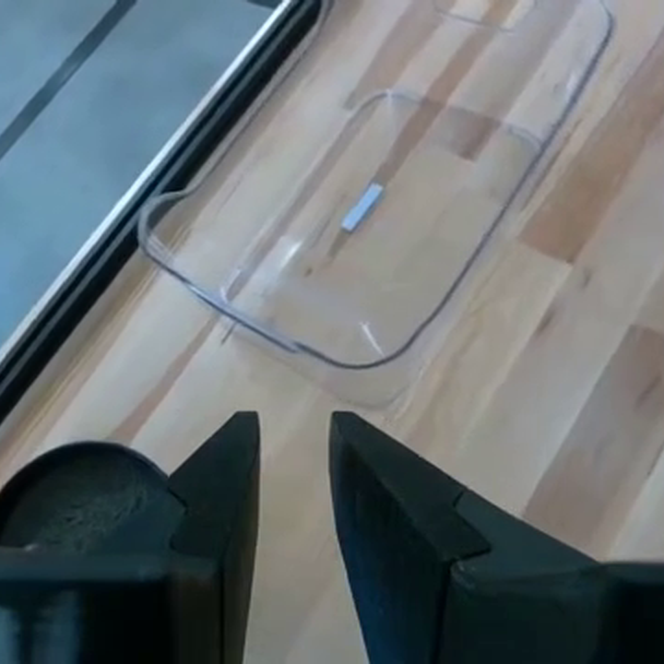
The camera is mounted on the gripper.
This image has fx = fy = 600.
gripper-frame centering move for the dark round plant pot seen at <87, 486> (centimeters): left: 9.2; down: 12.1
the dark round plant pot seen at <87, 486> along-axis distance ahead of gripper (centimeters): 16.5
